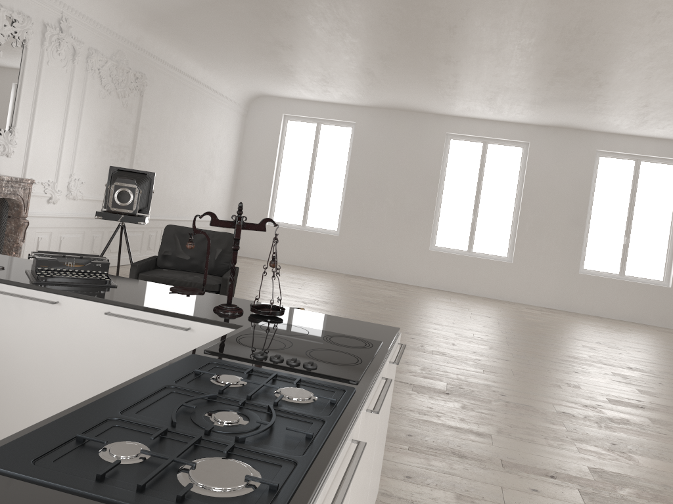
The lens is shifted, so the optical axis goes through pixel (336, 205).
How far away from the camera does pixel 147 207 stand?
672 cm

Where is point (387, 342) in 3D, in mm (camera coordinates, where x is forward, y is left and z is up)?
(2384, -209, -564)

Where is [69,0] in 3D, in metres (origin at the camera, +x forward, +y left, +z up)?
(7.34, 3.36, 2.60)

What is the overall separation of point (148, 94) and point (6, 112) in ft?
9.99

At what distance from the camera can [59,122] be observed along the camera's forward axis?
752 centimetres

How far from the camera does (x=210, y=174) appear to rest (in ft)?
40.3

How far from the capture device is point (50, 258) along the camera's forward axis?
2691 millimetres

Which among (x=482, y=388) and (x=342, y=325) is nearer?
(x=342, y=325)

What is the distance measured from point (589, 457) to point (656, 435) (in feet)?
3.61

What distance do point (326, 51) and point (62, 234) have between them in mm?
4675

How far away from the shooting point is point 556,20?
21.0 ft

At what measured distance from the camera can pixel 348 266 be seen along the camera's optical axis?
13152 millimetres

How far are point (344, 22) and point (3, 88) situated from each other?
411 centimetres

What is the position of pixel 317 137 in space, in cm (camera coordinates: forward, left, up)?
(1353, 44, 159)

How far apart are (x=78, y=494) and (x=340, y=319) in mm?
1862

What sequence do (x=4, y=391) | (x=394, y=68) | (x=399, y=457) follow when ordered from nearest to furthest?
(x=4, y=391) < (x=399, y=457) < (x=394, y=68)

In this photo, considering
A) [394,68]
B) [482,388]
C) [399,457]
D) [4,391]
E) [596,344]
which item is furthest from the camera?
[394,68]

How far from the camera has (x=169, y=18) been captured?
333 inches

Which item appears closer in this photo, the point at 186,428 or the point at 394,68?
the point at 186,428

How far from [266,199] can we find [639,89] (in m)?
8.06

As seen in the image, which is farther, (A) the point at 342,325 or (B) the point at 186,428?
(A) the point at 342,325

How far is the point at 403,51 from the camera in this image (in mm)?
8427

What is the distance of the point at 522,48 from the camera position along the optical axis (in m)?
7.51
